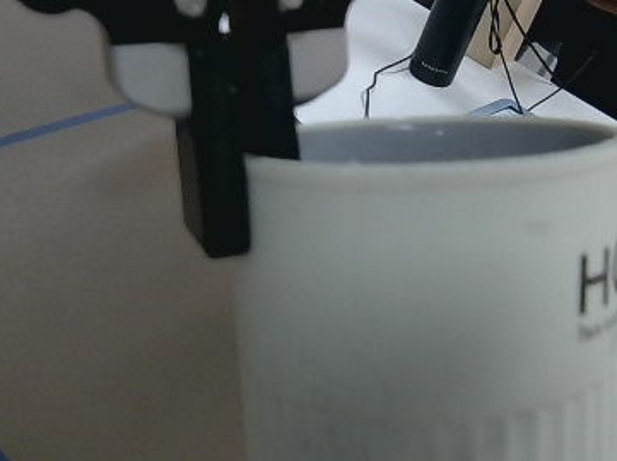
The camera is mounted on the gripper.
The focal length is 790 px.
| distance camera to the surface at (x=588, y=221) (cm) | 15.3 |
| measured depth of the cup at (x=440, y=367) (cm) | 15.1 |
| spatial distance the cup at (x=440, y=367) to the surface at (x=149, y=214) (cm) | 46.5 |
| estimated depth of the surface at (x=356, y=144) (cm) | 22.4 |
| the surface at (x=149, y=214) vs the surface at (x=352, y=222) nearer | surface at (x=352, y=222) |
